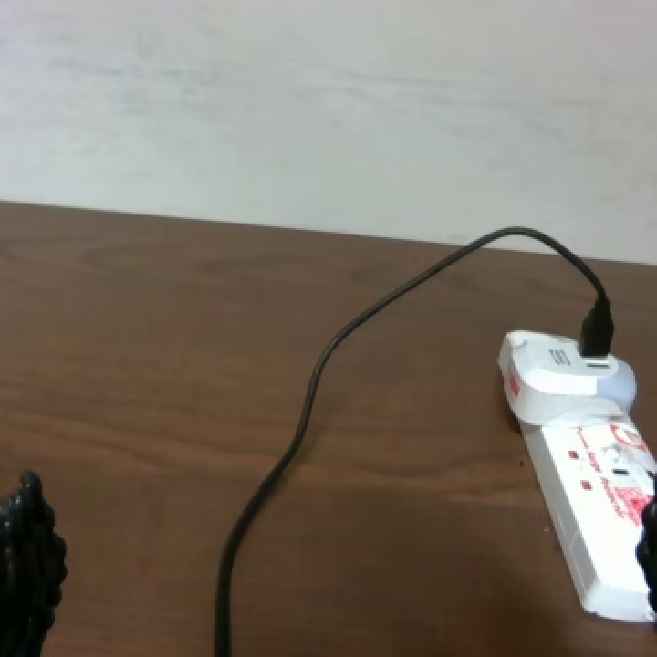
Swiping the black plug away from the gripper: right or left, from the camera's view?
right
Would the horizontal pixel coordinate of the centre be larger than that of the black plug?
no
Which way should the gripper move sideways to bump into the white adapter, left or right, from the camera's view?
right
